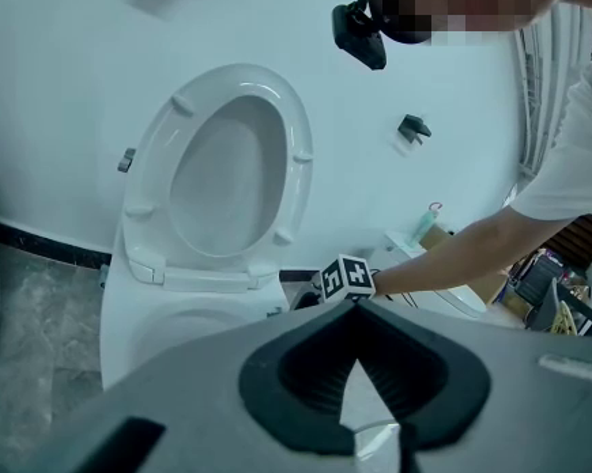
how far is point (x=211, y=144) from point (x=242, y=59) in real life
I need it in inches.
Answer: 13.9
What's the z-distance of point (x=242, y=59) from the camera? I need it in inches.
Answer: 19.1
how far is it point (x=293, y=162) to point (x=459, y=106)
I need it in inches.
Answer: 51.8
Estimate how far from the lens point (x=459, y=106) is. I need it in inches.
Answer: 34.6
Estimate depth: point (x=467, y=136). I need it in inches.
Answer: 42.6
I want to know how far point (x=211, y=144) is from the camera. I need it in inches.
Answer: 15.0
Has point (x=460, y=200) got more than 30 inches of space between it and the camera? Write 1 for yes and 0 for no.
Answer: 1
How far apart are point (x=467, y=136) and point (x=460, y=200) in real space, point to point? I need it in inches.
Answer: 29.5
